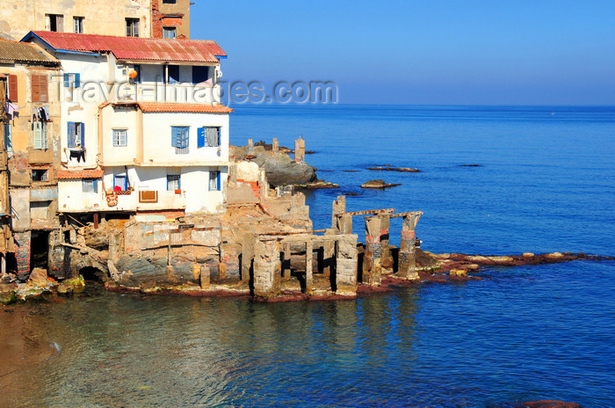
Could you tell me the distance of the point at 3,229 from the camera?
153 feet

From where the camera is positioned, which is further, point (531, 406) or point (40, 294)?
point (40, 294)

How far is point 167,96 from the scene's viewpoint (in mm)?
51312

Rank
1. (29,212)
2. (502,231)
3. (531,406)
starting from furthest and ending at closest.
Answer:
(502,231) > (29,212) > (531,406)

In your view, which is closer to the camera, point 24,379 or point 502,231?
point 24,379

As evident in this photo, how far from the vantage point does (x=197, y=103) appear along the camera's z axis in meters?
51.9

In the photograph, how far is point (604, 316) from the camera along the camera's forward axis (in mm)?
47031

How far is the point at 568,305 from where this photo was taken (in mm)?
48969

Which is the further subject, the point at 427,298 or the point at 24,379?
the point at 427,298

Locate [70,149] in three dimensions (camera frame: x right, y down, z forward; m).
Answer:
(-16.49, -3.76, 49.72)

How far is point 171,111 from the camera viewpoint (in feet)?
165

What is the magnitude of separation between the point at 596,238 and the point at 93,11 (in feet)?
164

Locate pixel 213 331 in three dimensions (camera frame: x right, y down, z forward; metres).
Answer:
(-5.49, 7.45, 41.91)

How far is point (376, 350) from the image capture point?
132ft

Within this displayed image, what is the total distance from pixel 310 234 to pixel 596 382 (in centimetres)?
1909

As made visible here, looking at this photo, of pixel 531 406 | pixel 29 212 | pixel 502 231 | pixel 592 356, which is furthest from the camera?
pixel 502 231

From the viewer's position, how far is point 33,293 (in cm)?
4541

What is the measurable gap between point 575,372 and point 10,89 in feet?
127

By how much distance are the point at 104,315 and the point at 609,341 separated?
30.4 m

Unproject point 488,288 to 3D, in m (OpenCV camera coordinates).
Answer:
(13.11, 6.16, 51.84)

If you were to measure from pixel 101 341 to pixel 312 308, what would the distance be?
1330 centimetres

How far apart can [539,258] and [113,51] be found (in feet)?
123

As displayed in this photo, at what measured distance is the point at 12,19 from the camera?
52562 mm
